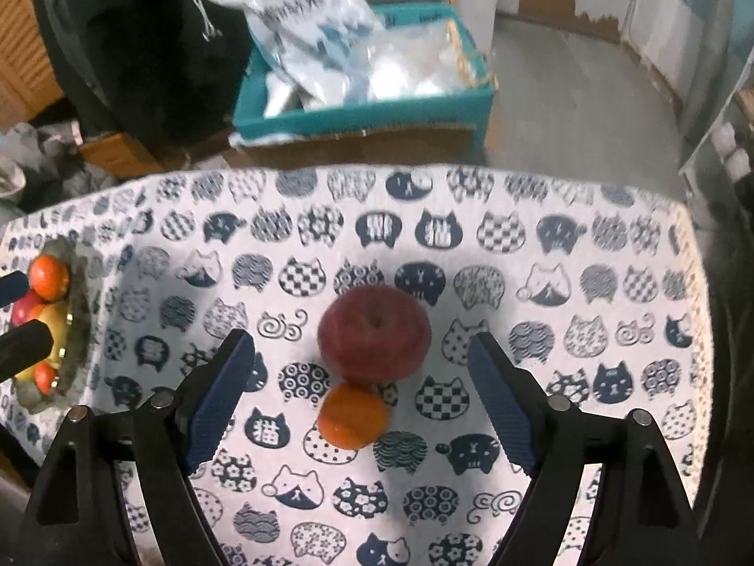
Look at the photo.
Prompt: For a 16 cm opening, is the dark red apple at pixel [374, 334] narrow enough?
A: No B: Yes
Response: B

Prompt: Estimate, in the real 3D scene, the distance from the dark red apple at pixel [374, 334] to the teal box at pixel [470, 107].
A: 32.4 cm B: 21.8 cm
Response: A

